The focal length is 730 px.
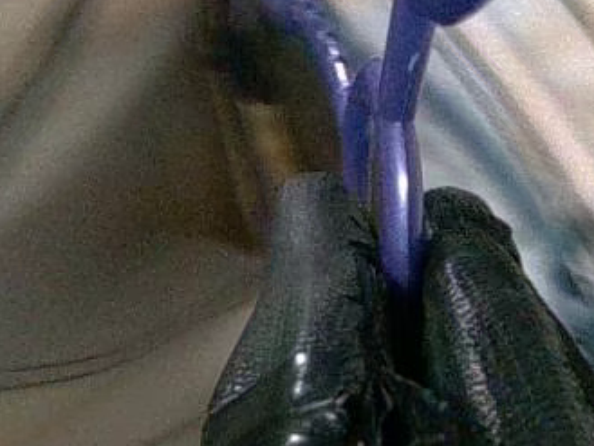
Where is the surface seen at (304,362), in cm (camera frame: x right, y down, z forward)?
(0.1, 1.1, 6.2)

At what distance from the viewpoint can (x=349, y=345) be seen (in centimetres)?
6.3

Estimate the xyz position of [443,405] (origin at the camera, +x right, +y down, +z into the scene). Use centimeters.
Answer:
(1.3, 1.6, 6.4)

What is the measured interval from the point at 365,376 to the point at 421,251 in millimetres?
21

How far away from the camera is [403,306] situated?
2.99 inches

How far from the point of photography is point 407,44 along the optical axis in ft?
0.257

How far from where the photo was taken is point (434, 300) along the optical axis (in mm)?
72

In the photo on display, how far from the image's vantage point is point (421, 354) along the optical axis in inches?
2.88

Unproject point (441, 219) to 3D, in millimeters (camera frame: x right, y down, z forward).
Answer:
(16, 0, 80)

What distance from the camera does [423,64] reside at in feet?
0.267

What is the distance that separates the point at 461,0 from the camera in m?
0.066

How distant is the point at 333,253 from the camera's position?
0.072 m

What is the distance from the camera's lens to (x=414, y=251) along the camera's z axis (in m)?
0.078
